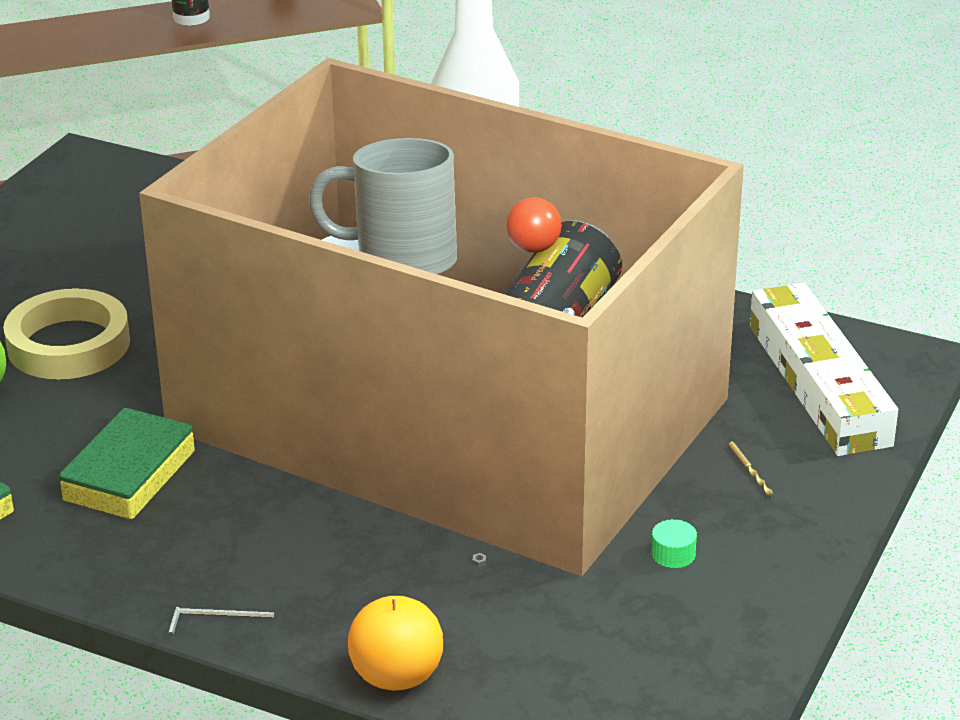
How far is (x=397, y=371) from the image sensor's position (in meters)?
1.583

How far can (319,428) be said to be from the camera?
165.7cm

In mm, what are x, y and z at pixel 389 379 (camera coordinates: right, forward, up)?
(-67, 1592, -14)

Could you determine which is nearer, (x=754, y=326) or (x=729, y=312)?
(x=729, y=312)

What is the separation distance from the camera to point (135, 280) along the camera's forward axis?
1.938 meters

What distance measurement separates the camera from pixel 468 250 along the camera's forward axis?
182.9cm

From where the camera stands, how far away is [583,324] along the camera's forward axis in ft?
4.832

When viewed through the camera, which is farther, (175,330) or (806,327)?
(806,327)

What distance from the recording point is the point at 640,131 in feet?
11.458

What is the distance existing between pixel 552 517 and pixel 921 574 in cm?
110.9

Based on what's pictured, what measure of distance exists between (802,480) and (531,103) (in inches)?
77.38

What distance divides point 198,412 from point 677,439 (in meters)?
0.381

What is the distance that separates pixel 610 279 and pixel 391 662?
0.394m

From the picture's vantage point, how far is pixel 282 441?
1.686m

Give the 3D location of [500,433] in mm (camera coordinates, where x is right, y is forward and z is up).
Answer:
(15, 1562, -53)

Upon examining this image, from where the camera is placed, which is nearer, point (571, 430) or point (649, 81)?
point (571, 430)

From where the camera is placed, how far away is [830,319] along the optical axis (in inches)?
71.14
